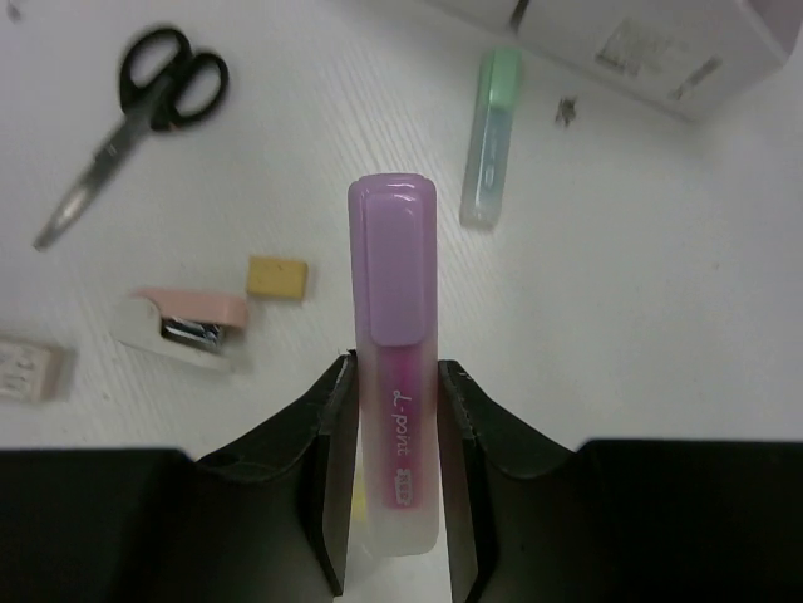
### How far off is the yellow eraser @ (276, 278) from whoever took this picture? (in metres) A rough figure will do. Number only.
0.28

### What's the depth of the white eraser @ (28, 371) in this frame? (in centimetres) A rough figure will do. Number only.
26

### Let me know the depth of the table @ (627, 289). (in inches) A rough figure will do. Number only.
12

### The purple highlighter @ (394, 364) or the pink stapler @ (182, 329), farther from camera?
pink stapler

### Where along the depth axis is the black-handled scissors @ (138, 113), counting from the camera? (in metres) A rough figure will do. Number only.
0.30

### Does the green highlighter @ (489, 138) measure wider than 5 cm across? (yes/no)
No

